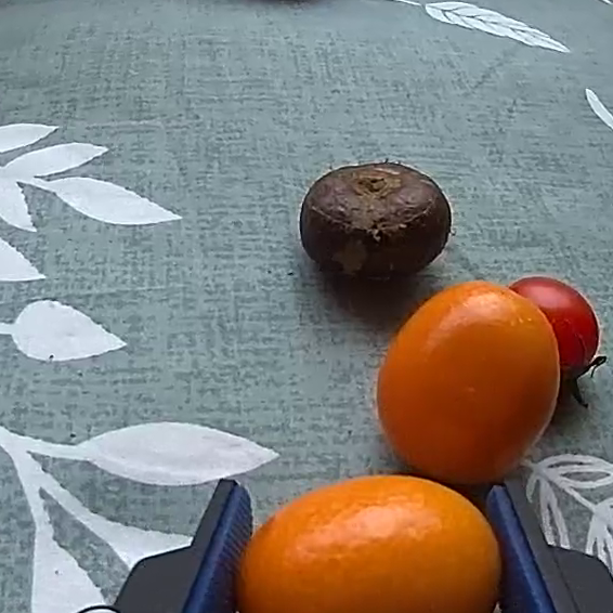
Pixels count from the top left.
<question>Suppose the lens is sharp at the distance of the dark brown fruit at (x=367, y=221). Is the orange oval fruit at (x=367, y=583) blurry from being behind the focus or in front of the focus? Answer in JSON.</question>
<answer>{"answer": "in front of the focus"}</answer>
<question>In a depth map where nearer surfaces are rendered brighter, which of the dark brown fruit at (x=367, y=221) or the orange oval fruit at (x=367, y=583) would appear brighter? Answer in JSON.</question>
<answer>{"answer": "the orange oval fruit"}</answer>
